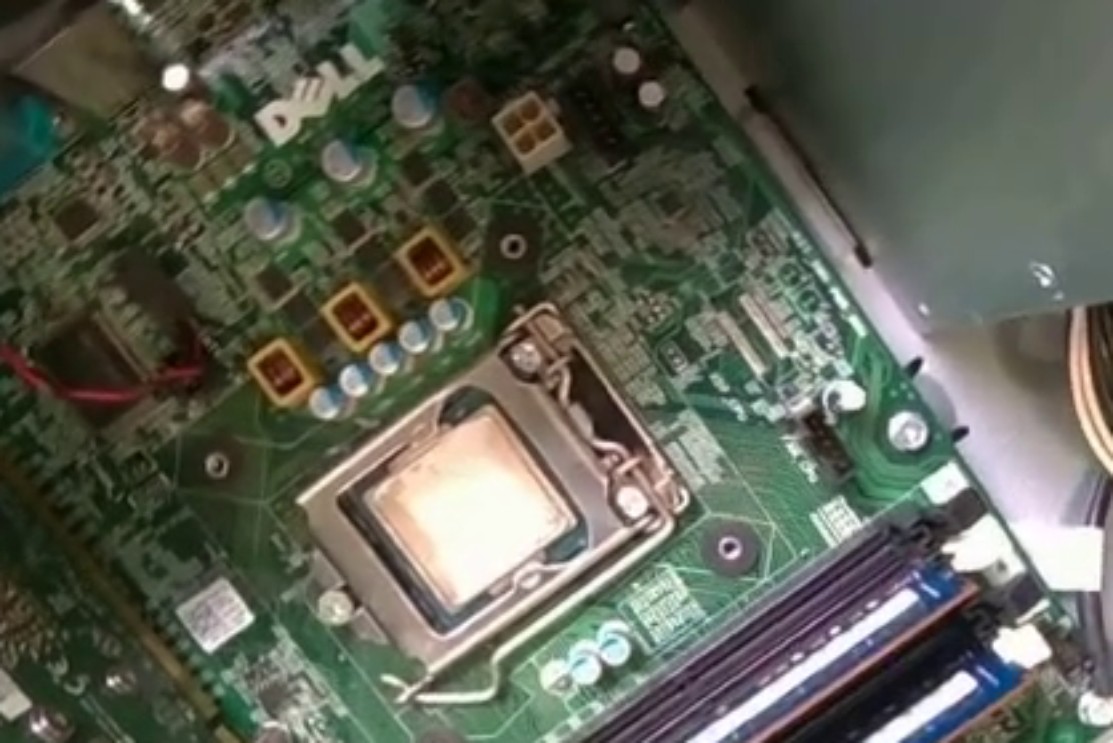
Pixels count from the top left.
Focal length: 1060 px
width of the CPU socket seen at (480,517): 2.6 inches
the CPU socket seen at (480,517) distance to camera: 8.3 inches
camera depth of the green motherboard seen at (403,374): 8.3 inches
